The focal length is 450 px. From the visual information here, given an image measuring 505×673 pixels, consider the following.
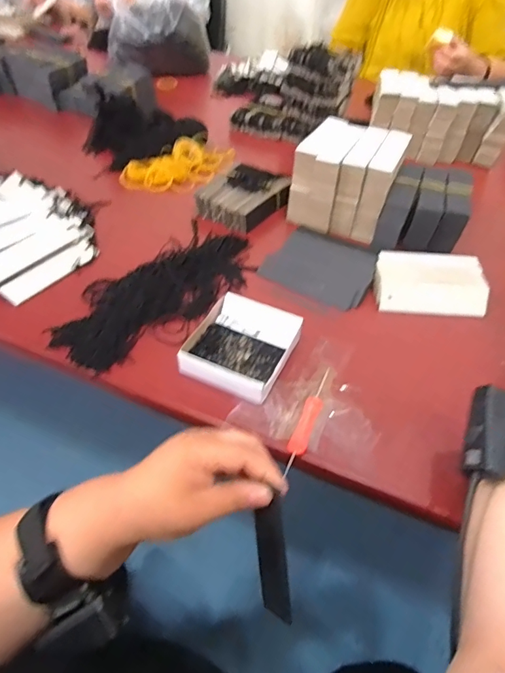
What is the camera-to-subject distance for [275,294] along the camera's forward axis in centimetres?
56.8

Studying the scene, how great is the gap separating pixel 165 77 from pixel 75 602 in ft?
3.582

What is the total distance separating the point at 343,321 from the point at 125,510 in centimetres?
32.5

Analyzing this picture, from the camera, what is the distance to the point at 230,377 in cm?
45.4

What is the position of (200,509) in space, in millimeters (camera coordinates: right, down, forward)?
(-38, 127, 332)

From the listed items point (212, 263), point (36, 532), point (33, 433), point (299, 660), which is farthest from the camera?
point (33, 433)

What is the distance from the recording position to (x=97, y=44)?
4.021ft

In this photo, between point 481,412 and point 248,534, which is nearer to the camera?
point 481,412

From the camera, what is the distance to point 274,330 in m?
0.499

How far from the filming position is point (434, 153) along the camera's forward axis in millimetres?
819

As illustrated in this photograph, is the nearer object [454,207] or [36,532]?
[36,532]

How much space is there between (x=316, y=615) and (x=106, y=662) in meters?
0.751

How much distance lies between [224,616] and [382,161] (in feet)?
3.022

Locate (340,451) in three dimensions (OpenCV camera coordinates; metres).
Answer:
(0.081, 0.105, 0.417)

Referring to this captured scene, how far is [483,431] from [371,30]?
1.357 metres

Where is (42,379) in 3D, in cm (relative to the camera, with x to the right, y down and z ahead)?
(-70.3, 14.5, 151.9)

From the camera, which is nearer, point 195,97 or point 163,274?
point 163,274

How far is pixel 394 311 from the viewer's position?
545 millimetres

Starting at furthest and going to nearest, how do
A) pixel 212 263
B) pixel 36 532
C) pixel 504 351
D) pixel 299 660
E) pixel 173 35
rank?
pixel 173 35 → pixel 299 660 → pixel 212 263 → pixel 504 351 → pixel 36 532

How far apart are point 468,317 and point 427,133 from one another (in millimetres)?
434

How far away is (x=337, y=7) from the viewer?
62.51 inches

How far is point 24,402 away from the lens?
4.895ft

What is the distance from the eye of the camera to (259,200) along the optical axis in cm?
66.3
